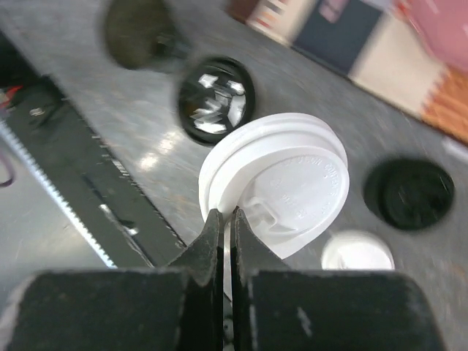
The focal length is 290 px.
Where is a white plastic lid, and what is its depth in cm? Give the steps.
Pixel: (353, 250)
Edges: (323, 249), (390, 250)
Span in the image = sqrt((390 - 323)**2 + (250 - 249)**2) = 67 px
Real span ~ 8.3 cm
Depth = focal length * real span / span in the image = 290 * 8.3 / 67 = 35.9 cm
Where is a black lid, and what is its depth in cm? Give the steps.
Pixel: (216, 94)
Edges: (180, 121), (249, 75)
Span in the image = sqrt((249 - 180)**2 + (121 - 75)**2) = 83 px
Real span ~ 7.9 cm
Depth = focal length * real span / span in the image = 290 * 7.9 / 83 = 27.6 cm
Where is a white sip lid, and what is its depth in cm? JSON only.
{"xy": [280, 167], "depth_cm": 14.0}
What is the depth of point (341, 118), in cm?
36.9
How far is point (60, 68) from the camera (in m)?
0.435
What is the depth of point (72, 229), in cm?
46.1
